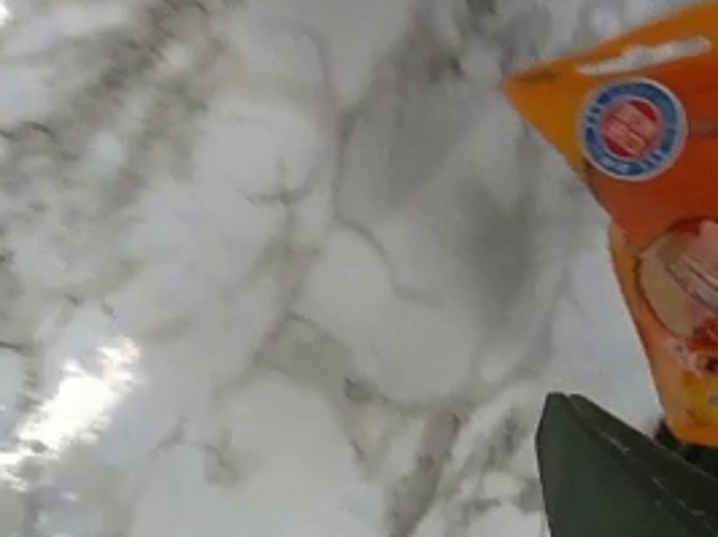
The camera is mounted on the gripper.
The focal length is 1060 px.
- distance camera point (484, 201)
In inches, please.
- 16.4 inches.
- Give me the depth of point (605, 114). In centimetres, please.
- 25.4 centimetres.
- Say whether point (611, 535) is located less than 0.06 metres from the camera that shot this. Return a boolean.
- False
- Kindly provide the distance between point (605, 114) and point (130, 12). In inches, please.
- 5.7 inches.
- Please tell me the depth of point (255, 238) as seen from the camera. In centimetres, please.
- 33.4 centimetres.
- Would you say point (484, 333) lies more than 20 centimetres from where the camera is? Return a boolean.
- True
